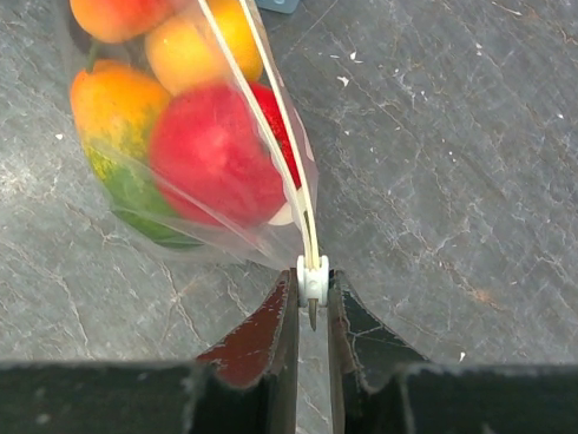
[request] What distance separates the surface at x=190, y=296 from the camera? Use cm. Reply in plain English.
[reply] The surface at x=190, y=296 has a depth from the camera of 36.6 cm.
[request] What distance separates the zip strip located at x=313, y=280 from the camera? Use cm. Reply in plain English.
[reply] The zip strip located at x=313, y=280 has a depth from the camera of 13.6 cm.
[request] What distance separates the surface at x=506, y=308 from the camera? Use cm. Reply in plain English.
[reply] The surface at x=506, y=308 has a depth from the camera of 41.6 cm.
[request] What distance separates the surface at x=559, y=105 from the camera? Use cm. Reply in plain English.
[reply] The surface at x=559, y=105 has a depth from the camera of 44.3 cm.
[request] What distance separates the surface at x=544, y=76 from the camera? Use cm. Reply in plain English.
[reply] The surface at x=544, y=76 has a depth from the camera of 44.2 cm.
[request] What distance separates the surface at x=4, y=307 from the camera? Use cm. Reply in plain English.
[reply] The surface at x=4, y=307 has a depth from the camera of 34.2 cm.
